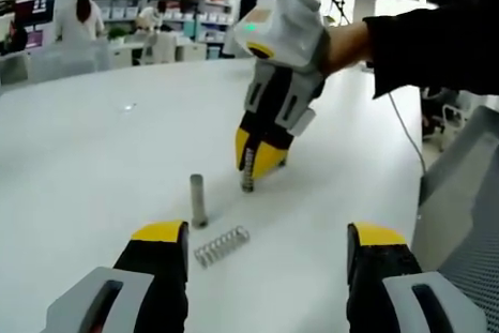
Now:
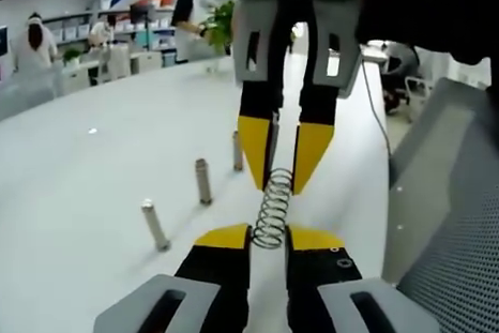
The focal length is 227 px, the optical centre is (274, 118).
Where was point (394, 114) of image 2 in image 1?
[428, 140]
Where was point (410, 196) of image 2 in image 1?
[437, 214]
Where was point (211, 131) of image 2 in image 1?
hidden
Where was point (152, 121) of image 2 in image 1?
[198, 107]
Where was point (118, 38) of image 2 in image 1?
[166, 24]
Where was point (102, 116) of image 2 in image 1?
[146, 94]
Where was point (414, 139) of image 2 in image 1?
[448, 162]
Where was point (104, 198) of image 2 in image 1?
[143, 170]
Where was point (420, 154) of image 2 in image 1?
[451, 176]
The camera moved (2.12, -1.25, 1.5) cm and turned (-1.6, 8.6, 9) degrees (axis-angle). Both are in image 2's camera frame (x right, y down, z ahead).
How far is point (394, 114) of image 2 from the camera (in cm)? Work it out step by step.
Match in image 1: (428, 140)
Lens distortion: too large to triangulate
Depth by eye ≈ 314.4 cm
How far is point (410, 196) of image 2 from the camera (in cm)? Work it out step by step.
Match in image 1: (437, 214)
Lens distortion: too large to triangulate
Depth by eye ≈ 24.9 cm
